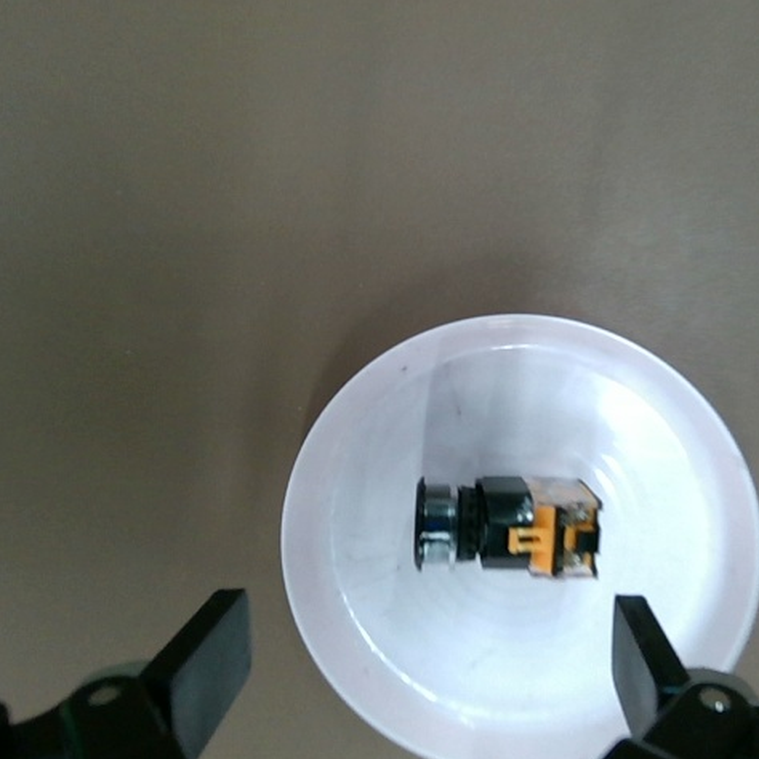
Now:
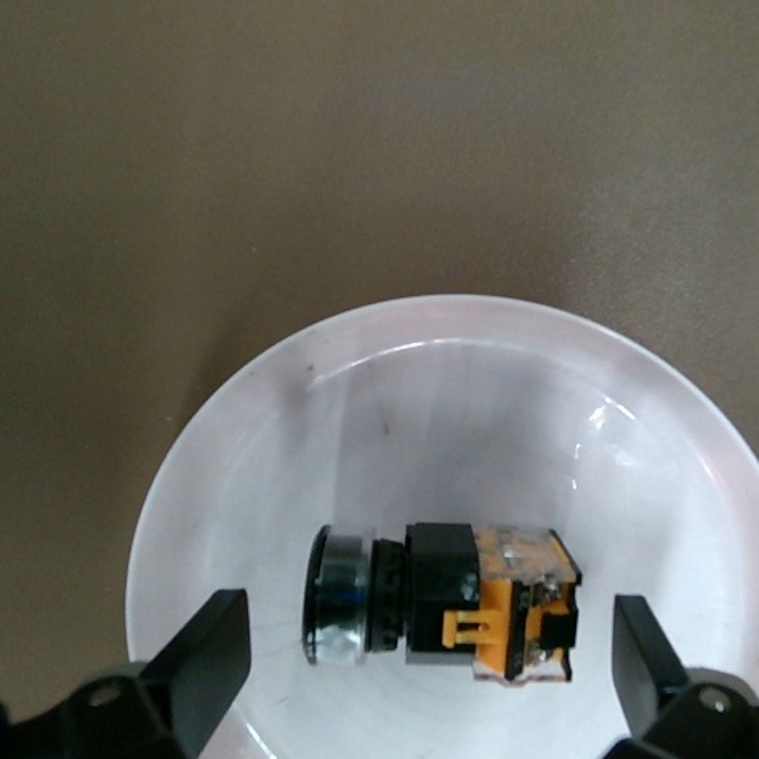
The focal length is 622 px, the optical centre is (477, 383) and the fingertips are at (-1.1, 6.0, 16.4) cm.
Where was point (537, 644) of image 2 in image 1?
[572, 552]
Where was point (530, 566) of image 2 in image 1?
[567, 498]
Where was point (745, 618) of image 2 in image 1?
[722, 541]
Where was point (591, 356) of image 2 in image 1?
[605, 355]
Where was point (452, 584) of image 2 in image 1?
[513, 510]
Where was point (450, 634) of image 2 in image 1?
[514, 544]
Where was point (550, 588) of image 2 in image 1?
[580, 514]
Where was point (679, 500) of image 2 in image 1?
[672, 455]
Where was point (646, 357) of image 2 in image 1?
[646, 356]
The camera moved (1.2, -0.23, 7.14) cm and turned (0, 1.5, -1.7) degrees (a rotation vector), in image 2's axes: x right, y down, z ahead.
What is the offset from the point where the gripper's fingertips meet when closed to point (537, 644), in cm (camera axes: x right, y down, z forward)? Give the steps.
In image 1: (572, 552)
Lens distortion: small
Corrected for the turn = (572, 552) rotated by (0, -1.5, 1.7) degrees = (550, 554)
Disparity in y = 554 - 644 = -90 px
Pixels from centre = 554 - 383 = 171 px
Depth = (focal length * move down - pixels from centre * move ahead) / disparity = (622 * (-0.23) - 171 * 7.14) / (-90) = (-143.06 - 1220.94) / (-90) = -1364 / (-90) = 15.2 cm
Right of the camera = (x - centre x) * depth / focal length = (537 - 477) * 15.2 / 622 = 1.5 cm
Down from the camera = (y - centre y) * depth / focal length = (644 - 383) * 15.2 / 622 = 6.4 cm
Offset = (right, down, depth) - fingertips = (1.5, 6.4, 15.2) - (-1.1, 6.0, 16.4) = (2.6, 0.4, -1.2) cm
Between the fingers? maybe
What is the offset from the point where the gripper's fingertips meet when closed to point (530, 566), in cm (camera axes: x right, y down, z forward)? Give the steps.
In image 1: (567, 498)
Lens distortion: small
Corrected for the turn = (567, 498) rotated by (0, -1.5, 1.7) degrees = (547, 500)
Disparity in y = 500 - 566 = -66 px
Pixels from centre = 500 - 383 = 117 px
Depth = (focal length * move down - pixels from centre * move ahead) / disparity = (622 * (-0.23) - 117 * 7.14) / (-66) = (-143.06 - 835.38) / (-66) = -978.44 / (-66) = 14.8 cm
Right of the camera = (x - centre x) * depth / focal length = (530 - 477) * 14.8 / 622 = 1.3 cm
Down from the camera = (y - centre y) * depth / focal length = (566 - 383) * 14.8 / 622 = 4.4 cm
Offset = (right, down, depth) - fingertips = (1.3, 4.4, 14.8) - (-1.1, 6.0, 16.4) = (2.4, -1.6, -1.6) cm
Between the fingers? maybe
